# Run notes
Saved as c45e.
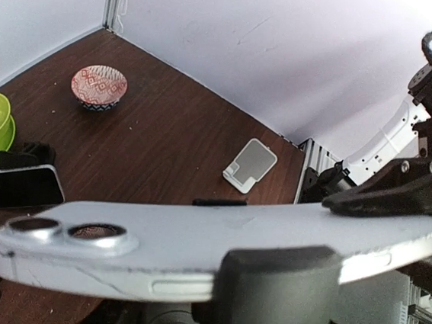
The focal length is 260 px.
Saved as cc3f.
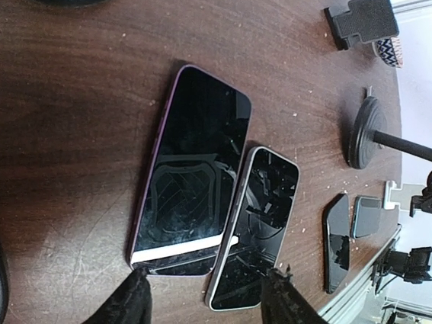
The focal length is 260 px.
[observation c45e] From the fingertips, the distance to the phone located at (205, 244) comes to 0.044 metres.
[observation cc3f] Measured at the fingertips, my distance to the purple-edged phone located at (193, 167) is 0.089 metres.
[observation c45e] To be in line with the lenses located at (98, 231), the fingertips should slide 0.027 metres to the left.
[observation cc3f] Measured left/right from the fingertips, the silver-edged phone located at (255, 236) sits 0.041 metres to the right.
